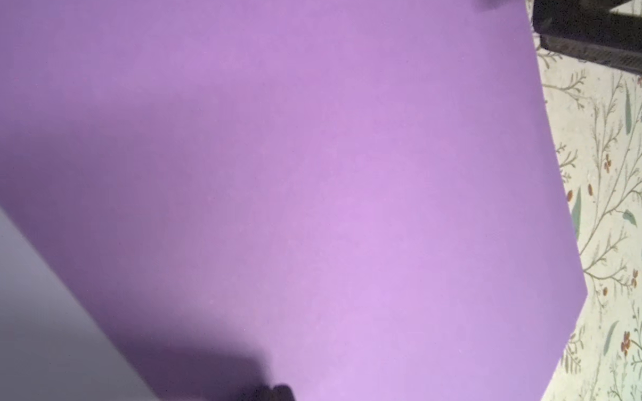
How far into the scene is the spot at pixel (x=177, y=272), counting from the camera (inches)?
3 inches

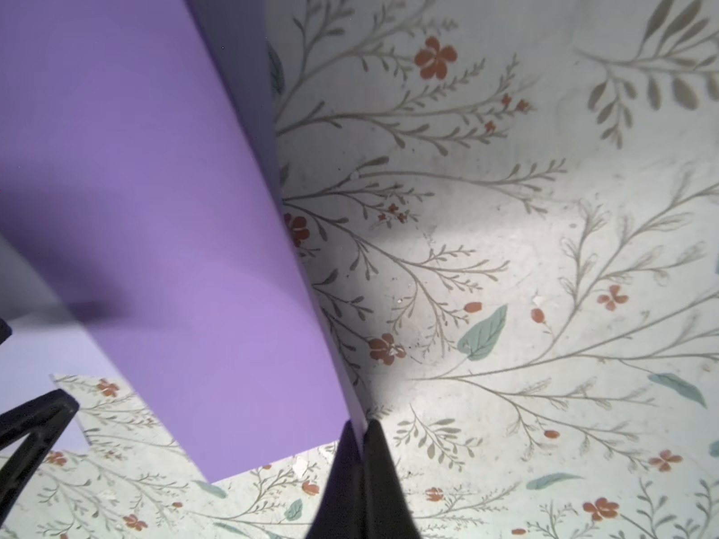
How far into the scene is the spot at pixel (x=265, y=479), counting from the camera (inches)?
8 inches

